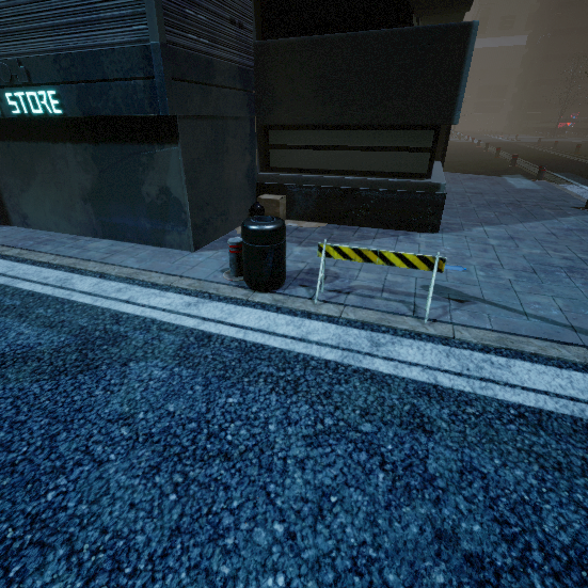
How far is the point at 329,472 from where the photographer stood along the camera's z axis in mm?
2334

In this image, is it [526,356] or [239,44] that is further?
[239,44]

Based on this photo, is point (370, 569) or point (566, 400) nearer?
point (370, 569)

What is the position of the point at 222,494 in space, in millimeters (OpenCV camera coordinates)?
(-462, 1281, 2164)

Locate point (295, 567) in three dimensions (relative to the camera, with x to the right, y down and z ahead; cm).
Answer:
(0, 146, 183)

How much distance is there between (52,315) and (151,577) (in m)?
3.45

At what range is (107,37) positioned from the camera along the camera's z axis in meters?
4.63

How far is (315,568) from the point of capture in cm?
183

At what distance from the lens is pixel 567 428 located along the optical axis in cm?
274

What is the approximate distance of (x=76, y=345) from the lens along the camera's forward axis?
11.6 feet

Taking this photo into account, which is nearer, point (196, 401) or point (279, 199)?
point (196, 401)

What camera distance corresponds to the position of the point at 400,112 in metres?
6.49

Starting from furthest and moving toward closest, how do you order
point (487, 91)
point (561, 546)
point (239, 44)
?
point (487, 91), point (239, 44), point (561, 546)

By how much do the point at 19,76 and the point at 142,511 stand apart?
22.5 ft

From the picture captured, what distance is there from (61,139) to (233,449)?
6.43 meters

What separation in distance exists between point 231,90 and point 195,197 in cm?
224

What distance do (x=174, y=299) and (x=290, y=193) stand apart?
14.0ft

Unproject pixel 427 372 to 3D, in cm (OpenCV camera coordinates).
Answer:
(125, 74, 329)

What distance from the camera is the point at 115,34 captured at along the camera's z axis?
180 inches

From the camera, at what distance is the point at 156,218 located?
19.6 ft

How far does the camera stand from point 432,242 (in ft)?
21.7

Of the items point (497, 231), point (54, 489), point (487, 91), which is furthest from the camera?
point (487, 91)

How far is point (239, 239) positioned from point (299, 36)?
4.84m
